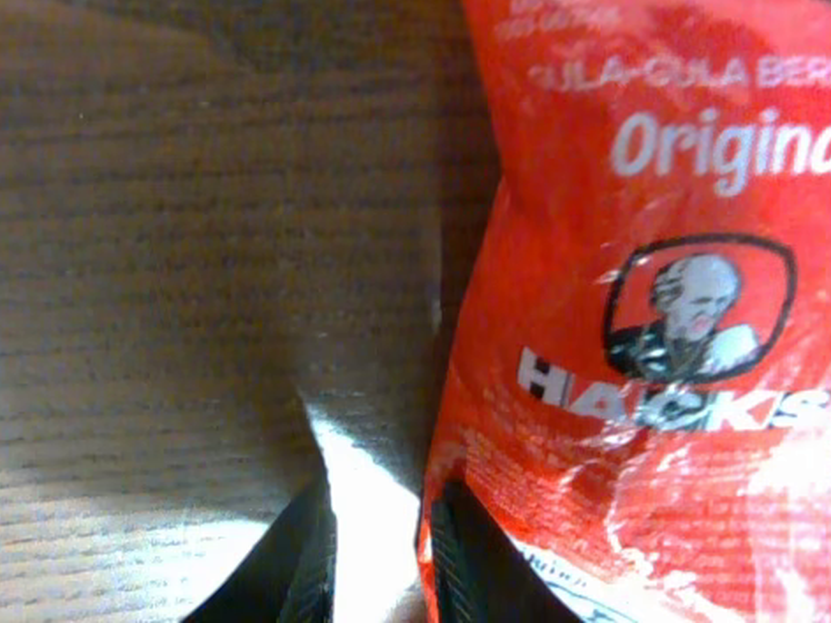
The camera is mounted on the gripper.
Is the package at [685, 437] further left than the gripper is? nope
What vertical correction in the tool frame aligns the tool tip with the package at [685, 437]? up 0.9 in
